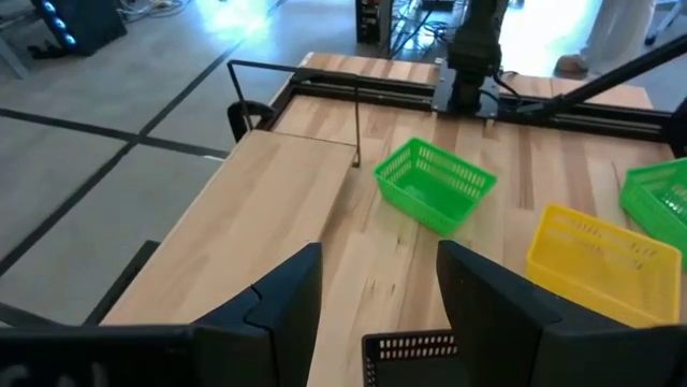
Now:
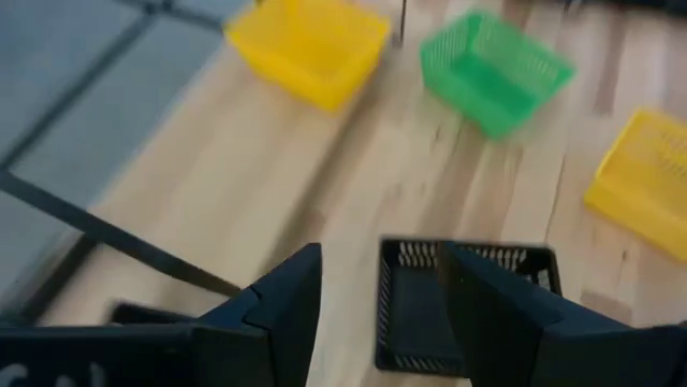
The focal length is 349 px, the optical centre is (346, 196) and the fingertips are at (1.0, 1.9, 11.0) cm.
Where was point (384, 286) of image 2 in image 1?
[370, 382]
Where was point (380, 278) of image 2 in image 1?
[365, 374]
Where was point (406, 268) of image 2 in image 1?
[386, 361]
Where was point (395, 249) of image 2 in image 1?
[376, 346]
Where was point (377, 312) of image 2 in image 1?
out of view
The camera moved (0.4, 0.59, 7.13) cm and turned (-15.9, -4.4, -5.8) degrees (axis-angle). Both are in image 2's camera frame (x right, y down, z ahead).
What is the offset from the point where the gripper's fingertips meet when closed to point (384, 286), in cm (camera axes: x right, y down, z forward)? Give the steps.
In image 1: (370, 382)
Lens distortion: small
With the camera's turn undone = (370, 382) rotated by (15.9, 4.4, 5.8) degrees = (381, 275)
Shift in y = 275 - 286 = -11 px
Pixels from centre = 275 - 196 = 79 px
Depth = (focal length · move down - pixels from centre · move ahead) / shift = (349 · 0.59 - 79 · 7.13) / (-11) = (205.91 - 563.27) / (-11) = -357.36 / (-11) = 32.5 cm
Right of the camera = (x - centre x) · depth / focal length = (384 - 346) · 32.5 / 349 = 3.5 cm
Down from the camera = (y - centre y) · depth / focal length = (286 - 196) · 32.5 / 349 = 8.4 cm
Offset = (right, down, depth) - fingertips = (3.5, 8.4, 32.5) - (1.0, 1.9, 11.0) = (2.5, 6.5, 21.5) cm
Is that point where the fingertips would close? no
